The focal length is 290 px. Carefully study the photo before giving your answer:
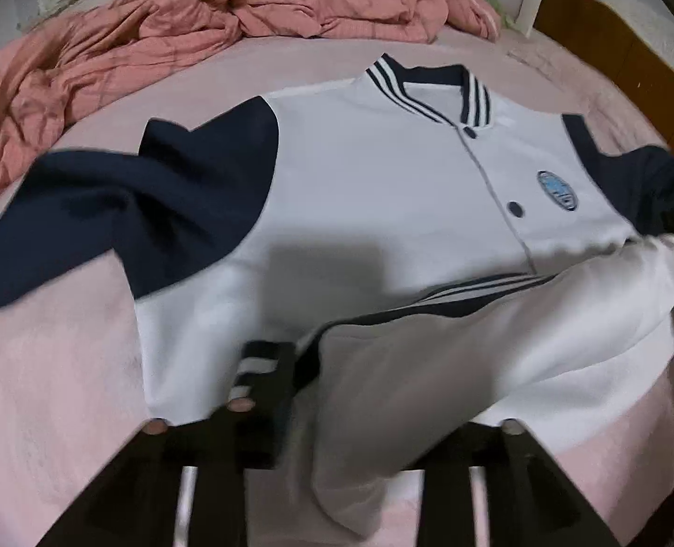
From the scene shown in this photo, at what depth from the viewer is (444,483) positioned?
2.02 inches

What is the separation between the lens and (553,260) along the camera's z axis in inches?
7.82

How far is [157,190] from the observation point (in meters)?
0.18

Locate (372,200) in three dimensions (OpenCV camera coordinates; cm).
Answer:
(2.8, -5.6, 21.7)

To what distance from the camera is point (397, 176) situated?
233mm

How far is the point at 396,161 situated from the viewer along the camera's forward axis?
0.792ft

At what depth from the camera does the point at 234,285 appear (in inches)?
6.91

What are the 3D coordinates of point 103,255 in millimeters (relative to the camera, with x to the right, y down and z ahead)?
(-195, -16, 184)

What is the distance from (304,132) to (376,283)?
16.8 centimetres

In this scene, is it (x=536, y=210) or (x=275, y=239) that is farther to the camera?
(x=536, y=210)

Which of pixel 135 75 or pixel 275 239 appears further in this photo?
pixel 135 75

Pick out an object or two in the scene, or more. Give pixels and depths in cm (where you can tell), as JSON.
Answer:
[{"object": "pink bed", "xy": [48, 386]}, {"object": "white jacket", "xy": [376, 190], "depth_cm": 22.3}]

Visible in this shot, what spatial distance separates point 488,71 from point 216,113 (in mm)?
489

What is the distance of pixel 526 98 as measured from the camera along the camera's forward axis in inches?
14.17

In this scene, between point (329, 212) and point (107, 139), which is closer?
point (329, 212)

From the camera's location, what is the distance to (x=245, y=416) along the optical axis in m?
0.07

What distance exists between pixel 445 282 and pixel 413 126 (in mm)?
184

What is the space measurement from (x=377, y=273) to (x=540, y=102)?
1.679 feet
